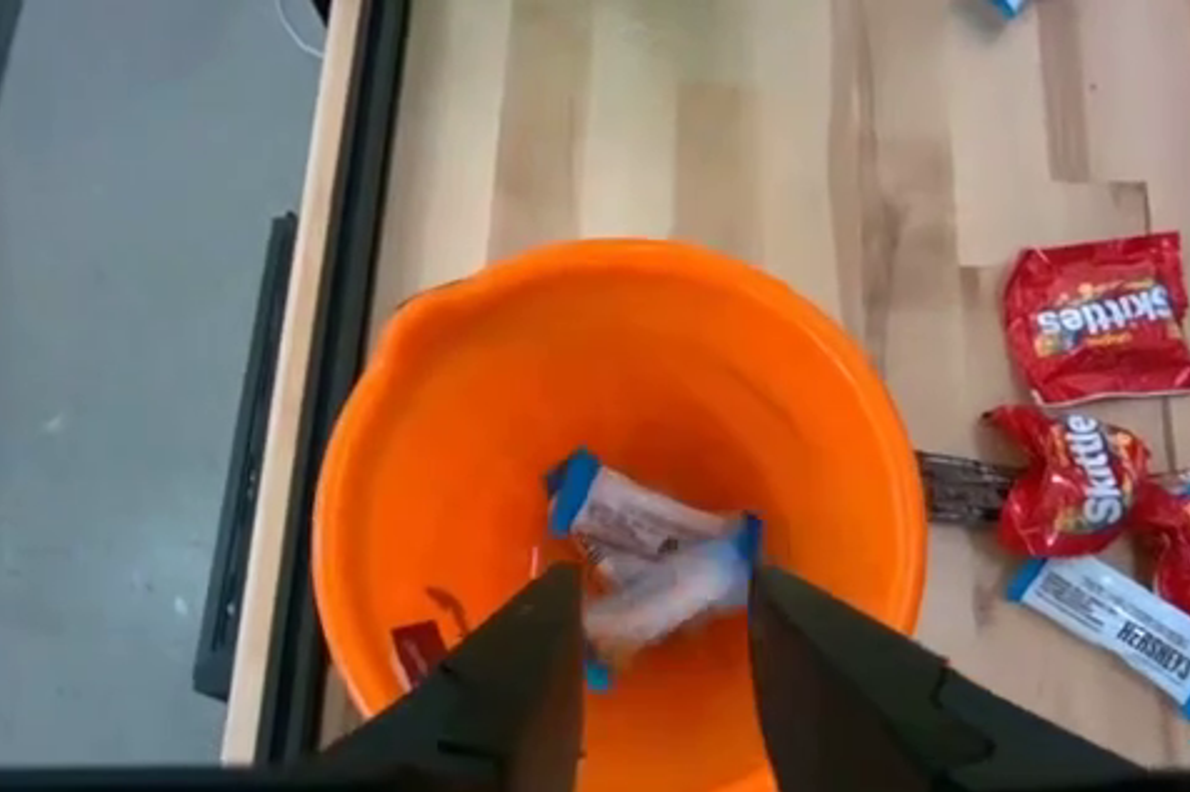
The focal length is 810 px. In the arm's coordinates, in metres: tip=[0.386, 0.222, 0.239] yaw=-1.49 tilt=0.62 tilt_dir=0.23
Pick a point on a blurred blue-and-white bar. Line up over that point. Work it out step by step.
Blurred blue-and-white bar: pixel (668, 593)
Going straight down, the gripper lands at: (683, 650)
Gap right in the picture ≈ -0.004 m
Gap up in the picture ≈ 0.020 m
Picture right, in the arm's axes = (cos(yaw), sin(yaw)) = (cos(-1.49), sin(-1.49)) = (0.081, -0.997)
Picture up, in the arm's axes = (-sin(yaw), cos(yaw)) = (0.997, 0.081)
Move = gap right · picture right + gap up · picture up = -0.004 · (0.081, -0.997) + 0.020 · (0.997, 0.081) = (0.020, 0.006) m
New position = tip + move = (0.386, 0.222) + (0.020, 0.006) = (0.406, 0.228) m
Distance to move = √(0.020² + 0.006²) = 0.021 m
Lined up before the move (within 0.02 m)? 0.021 ≥ 0.02, so no
